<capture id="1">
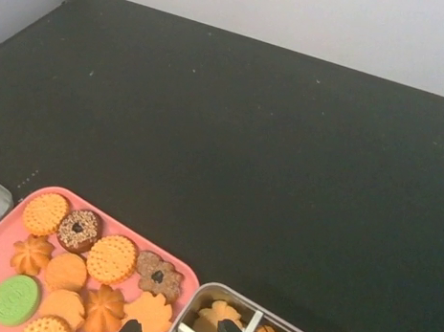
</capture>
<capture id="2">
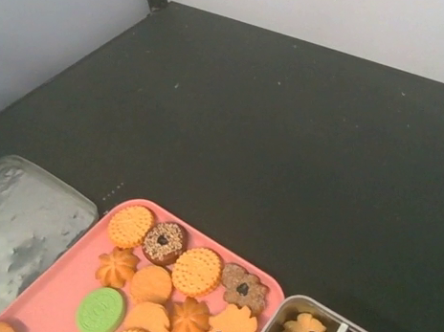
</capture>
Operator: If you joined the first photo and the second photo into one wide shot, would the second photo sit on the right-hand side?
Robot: no
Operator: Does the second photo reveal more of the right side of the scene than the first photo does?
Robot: no
